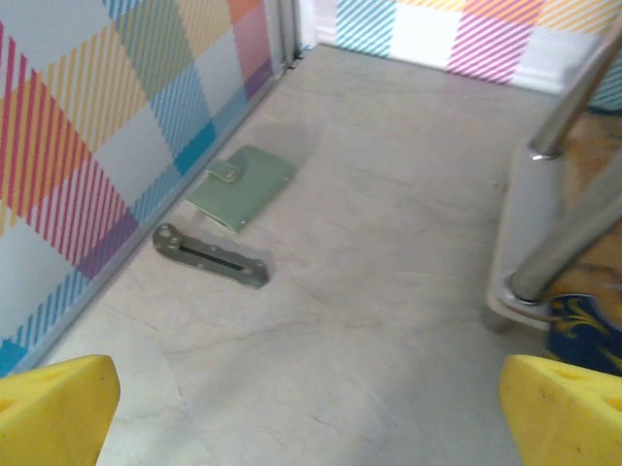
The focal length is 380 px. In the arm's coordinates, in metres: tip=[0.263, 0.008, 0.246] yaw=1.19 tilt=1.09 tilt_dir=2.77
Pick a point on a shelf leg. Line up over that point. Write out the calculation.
Shelf leg: at (573, 223)
Going straight down, the gripper lands: below the picture
Offset right in the picture ~ 0.146 m
Offset up in the picture ~ 0.101 m
Picture right, in the arm's axes = (cos(yaw), sin(yaw)) = (cos(1.19), sin(1.19)) = (0.372, 0.928)
Picture up, in the arm's axes = (-sin(yaw), cos(yaw)) = (-0.928, 0.372)
Move = offset right * picture right + offset up * picture up = 0.146 * (0.372, 0.928) + 0.101 * (-0.928, 0.372) = (-0.039, 0.173) m
Target = tip + move = (0.263, 0.008) + (-0.039, 0.173) = (0.224, 0.181) m
Length of the move = sqrt((-0.039)**2 + 0.173**2) = 0.177 m
Lined up before the move (within 0.02 m)? 0.177 >= 0.02, so no
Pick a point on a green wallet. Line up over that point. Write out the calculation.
Green wallet: at (241, 187)
Going straight down, the gripper lands: below the picture
Offset right in the picture ~ -0.075 m
Offset up in the picture ~ 0.262 m
Picture right, in the arm's axes = (cos(yaw), sin(yaw)) = (cos(1.19), sin(1.19)) = (0.372, 0.928)
Picture up, in the arm's axes = (-sin(yaw), cos(yaw)) = (-0.928, 0.372)
Move = offset right * picture right + offset up * picture up = -0.075 * (0.372, 0.928) + 0.262 * (-0.928, 0.372) = (-0.271, 0.028) m
Target = tip + move = (0.263, 0.008) + (-0.271, 0.028) = (-0.008, 0.036) m
Length of the move = sqrt((-0.271)**2 + 0.028**2) = 0.272 m
Lined up before the move (within 0.02 m)? 0.272 >= 0.02, so no
